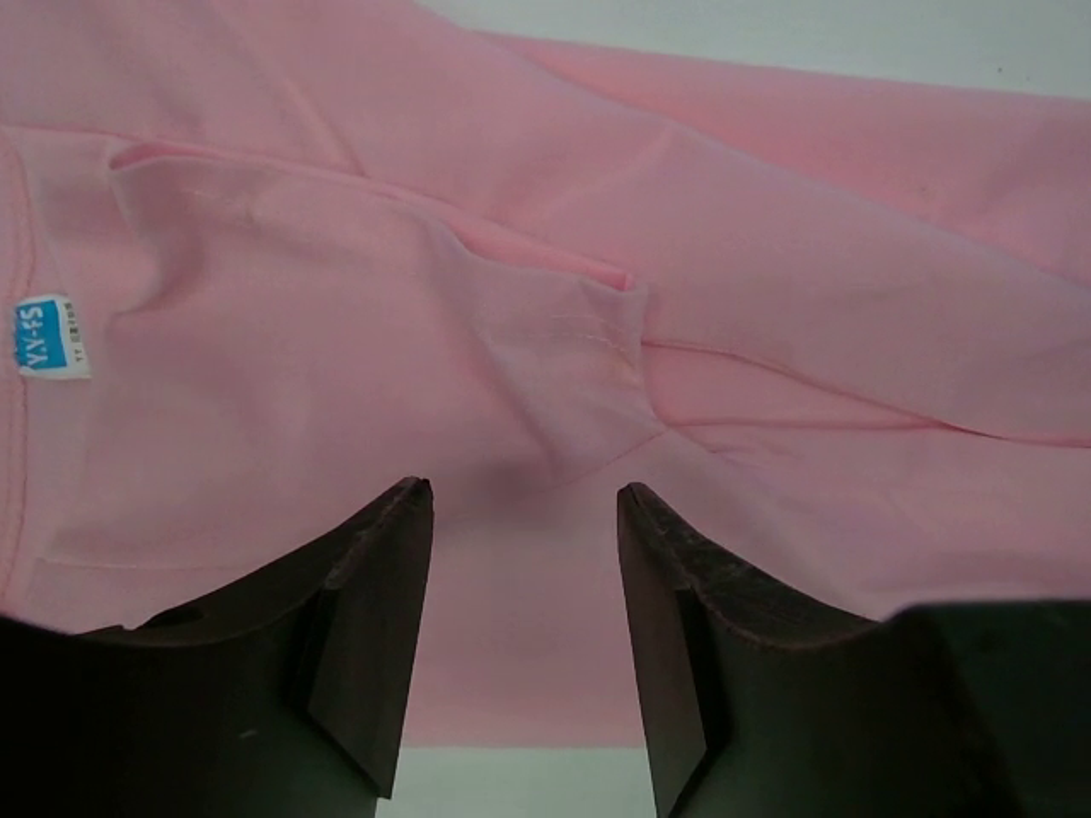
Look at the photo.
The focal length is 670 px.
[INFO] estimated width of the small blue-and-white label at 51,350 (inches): 0.7
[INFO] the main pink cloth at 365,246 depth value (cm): 19.3
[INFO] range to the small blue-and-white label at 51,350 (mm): 194
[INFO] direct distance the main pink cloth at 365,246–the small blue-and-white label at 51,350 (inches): 3.8
